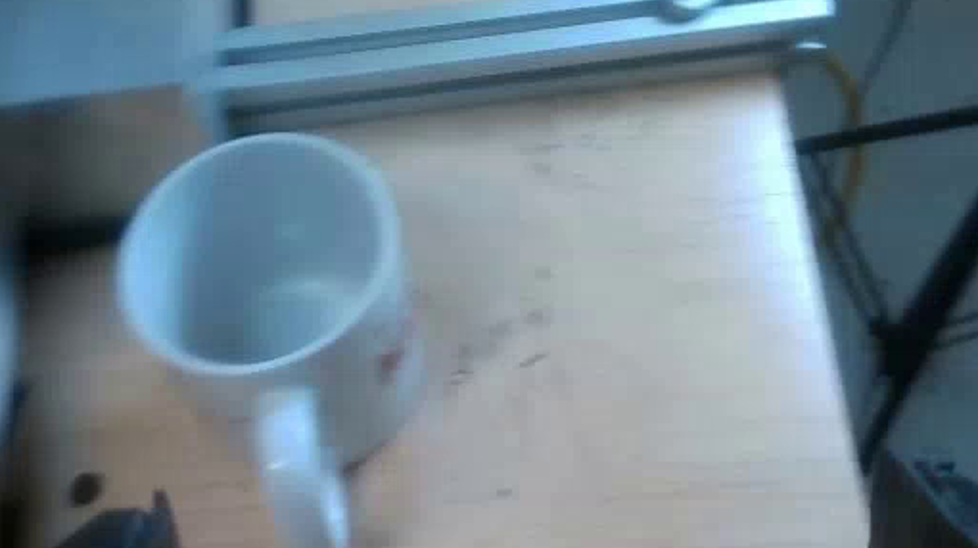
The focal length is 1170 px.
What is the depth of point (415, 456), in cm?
42.3
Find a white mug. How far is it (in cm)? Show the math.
Position in the image: (269, 261)
Opposite edges: (189, 161), (390, 437)
Span in pixels = √((390 − 189)² + (437 − 161)²) = 341 px
Actual span ≈ 11.9 cm
Distance from the camera = focal length × actual span ÷ span in pixels = 1170 × 11.9 ÷ 341 = 40.8 cm
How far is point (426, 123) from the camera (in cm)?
48.5
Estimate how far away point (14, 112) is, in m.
0.402
